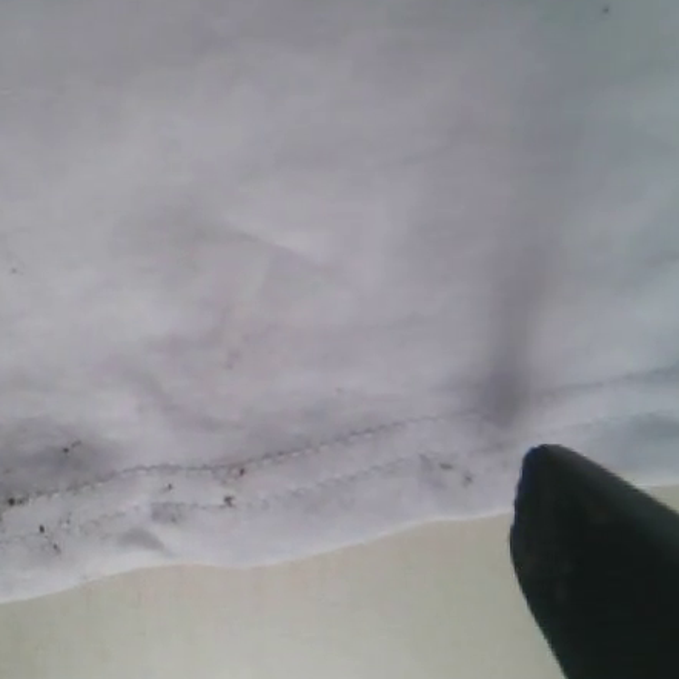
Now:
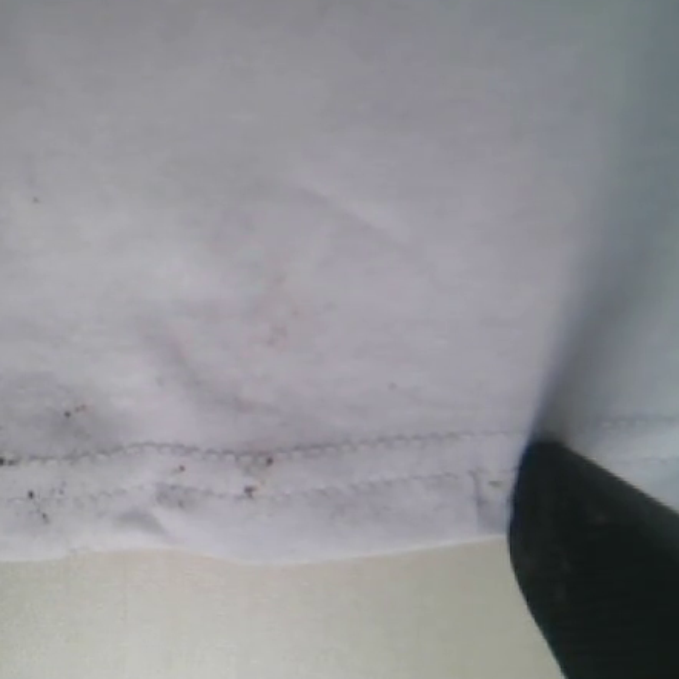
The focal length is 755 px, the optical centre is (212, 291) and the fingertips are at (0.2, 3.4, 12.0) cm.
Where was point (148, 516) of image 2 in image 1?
[146, 534]
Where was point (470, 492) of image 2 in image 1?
[424, 474]
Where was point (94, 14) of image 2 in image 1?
[43, 112]
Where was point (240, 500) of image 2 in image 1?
[223, 509]
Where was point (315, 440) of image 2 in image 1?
[281, 447]
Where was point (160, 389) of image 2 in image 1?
[142, 418]
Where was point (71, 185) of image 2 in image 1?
[42, 254]
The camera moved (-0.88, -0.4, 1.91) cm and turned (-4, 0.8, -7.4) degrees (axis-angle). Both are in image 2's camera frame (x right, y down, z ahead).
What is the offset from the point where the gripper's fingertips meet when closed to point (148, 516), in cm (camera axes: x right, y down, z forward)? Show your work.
Same point in image 1: (146, 534)
Lens distortion: small
Corrected for the turn = (146, 534) rotated by (4, -0.8, 7.4) degrees = (110, 467)
Disparity in y = 467 - 516 = -49 px
Pixels from centre = 467 - 291 = 176 px
Depth = (focal length * move down - pixels from centre * move ahead) / disparity = (755 * (-0.4) - 176 * 1.91) / (-49) = (-302 - 336.16) / (-49) = -638.16 / (-49) = 13.0 cm
Right of the camera = (x - centre x) * depth / focal length = (148 - 212) * 13.0 / 755 = -1.1 cm
Down from the camera = (y - centre y) * depth / focal length = (516 - 291) * 13.0 / 755 = 3.9 cm
From the fingertips = (right, down, depth) - fingertips = (-1.1, 3.9, 13.0) - (0.2, 3.4, 12.0) = (-1.3, 0.5, 1.0) cm
Would closing now pinch that exact spot? maybe
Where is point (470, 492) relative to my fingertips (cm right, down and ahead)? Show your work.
Same point in image 1: (424, 474)
Lens distortion: small
Corrected for the turn = (424, 474) rotated by (4, -0.8, 7.4) degrees = (388, 443)
Disparity in x = 388 - 470 = -82 px
Pixels from centre = 388 - 212 = 176 px
Depth = (focal length * move right - pixels from centre * move ahead) / disparity = (755 * (-0.88) - 176 * 1.91) / (-82) = (-664.4 - 336.16) / (-82) = -1000.56 / (-82) = 12.2 cm
Right of the camera = (x - centre x) * depth / focal length = (470 - 212) * 12.2 / 755 = 4.2 cm
Down from the camera = (y - centre y) * depth / focal length = (492 - 291) * 12.2 / 755 = 3.2 cm
From the fingertips = (right, down, depth) - fingertips = (4.2, 3.2, 12.2) - (0.2, 3.4, 12.0) = (4.0, -0.2, 0.2) cm
Would closing now pinch that exact spot? maybe
